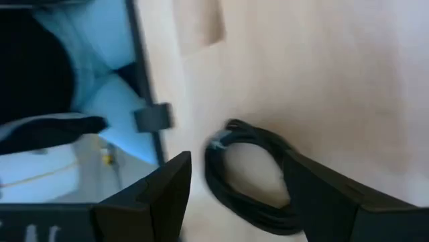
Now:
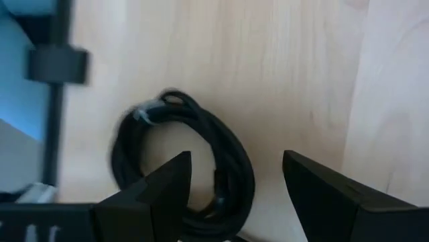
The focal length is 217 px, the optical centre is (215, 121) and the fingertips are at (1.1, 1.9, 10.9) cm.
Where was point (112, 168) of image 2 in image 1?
[209, 187]
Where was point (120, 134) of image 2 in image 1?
[207, 160]
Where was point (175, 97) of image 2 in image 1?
[234, 125]
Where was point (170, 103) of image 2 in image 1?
[234, 128]
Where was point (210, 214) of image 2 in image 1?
[288, 212]
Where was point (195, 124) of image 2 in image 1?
[257, 141]
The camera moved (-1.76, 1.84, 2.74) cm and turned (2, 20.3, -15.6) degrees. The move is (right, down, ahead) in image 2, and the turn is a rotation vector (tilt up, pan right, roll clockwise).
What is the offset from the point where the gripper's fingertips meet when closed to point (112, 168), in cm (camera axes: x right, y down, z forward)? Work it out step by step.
Match in image 1: (209, 187)
Lens distortion: small
Without the rotation = (209, 187) rotated by (-2, -20.3, 15.6) degrees = (107, 186)
Disparity in y = 186 - 168 = 18 px
Pixels from centre = 186 - 121 = 65 px
Depth = (focal length * move down - pixels from centre * move ahead) / disparity = (217 * 1.84 - 65 * 2.74) / 18 = (399.28 - 178.1) / 18 = 221.18 / 18 = 12.3 cm
Right of the camera = (x - centre x) * depth / focal length = (112 - 215) * 12.3 / 217 = -5.8 cm
Down from the camera = (y - centre y) * depth / focal length = (168 - 121) * 12.3 / 217 = 2.7 cm
Offset = (right, down, depth) - fingertips = (-5.8, 2.7, 12.3) - (1.1, 1.9, 10.9) = (-6.9, 0.8, 1.4) cm
Would closing now pinch that exact spot? no
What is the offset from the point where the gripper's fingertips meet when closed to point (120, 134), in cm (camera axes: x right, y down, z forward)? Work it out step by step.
Match in image 1: (207, 160)
Lens distortion: small
Without the rotation = (207, 160) rotated by (-2, -20.3, 15.6) degrees = (113, 157)
Disparity in y = 157 - 134 = 23 px
Pixels from centre = 157 - 121 = 36 px
Depth = (focal length * move down - pixels from centre * move ahead) / disparity = (217 * 1.84 - 36 * 2.74) / 23 = (399.28 - 98.64) / 23 = 300.64 / 23 = 13.1 cm
Right of the camera = (x - centre x) * depth / focal length = (120 - 215) * 13.1 / 217 = -5.7 cm
Down from the camera = (y - centre y) * depth / focal length = (134 - 121) * 13.1 / 217 = 0.8 cm
Offset = (right, down, depth) - fingertips = (-5.7, 0.8, 13.1) - (1.1, 1.9, 10.9) = (-6.8, -1.1, 2.2) cm
Would closing now pinch that exact spot? no
